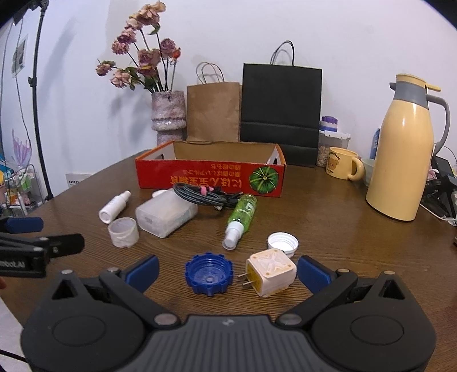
**Width of the blue cap please. Answer in centimeters. Answer in a sentence.**
Measured across, the blue cap comes to 5.2 cm.

**How far is the yellow mug from me, looking through this camera in centimeters? Answer in a sentence.**
The yellow mug has a depth from the camera of 54.1 cm.

**I'd like to know the width of the cream plug adapter. Answer in centimeters. Answer in a sentence.**
From the image, the width of the cream plug adapter is estimated at 5.9 cm.

**What's the distance between the yellow thermos jug seen at column 403, row 151 and the cream plug adapter seen at column 271, row 271 in centimeters? Answer in a sentence.**
The cream plug adapter lies at a distance from the yellow thermos jug of about 36.0 cm.

